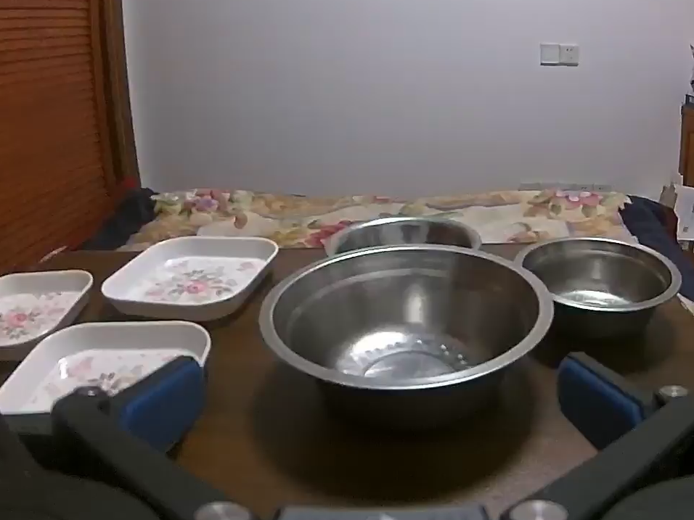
Judging by the image, how wide do you think the large steel bowl seen at (407, 335) is?
0.141 metres

Camera-wise, the large steel bowl seen at (407, 335) or the smaller bowl seen at (451, 230), which is closer?
the large steel bowl

